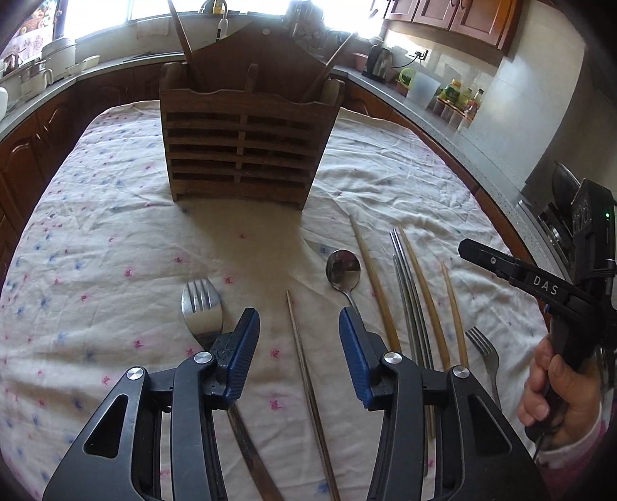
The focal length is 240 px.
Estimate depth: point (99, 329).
12.4 centimeters.
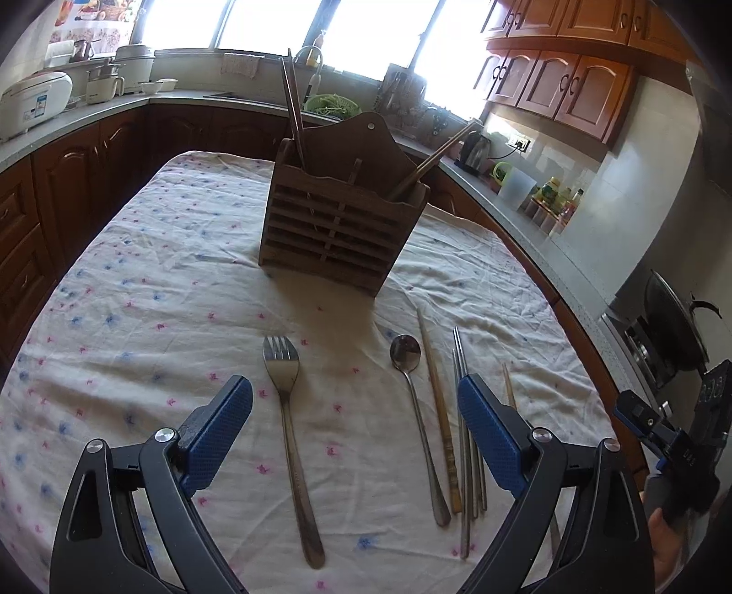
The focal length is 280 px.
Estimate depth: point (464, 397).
10.4 centimeters.
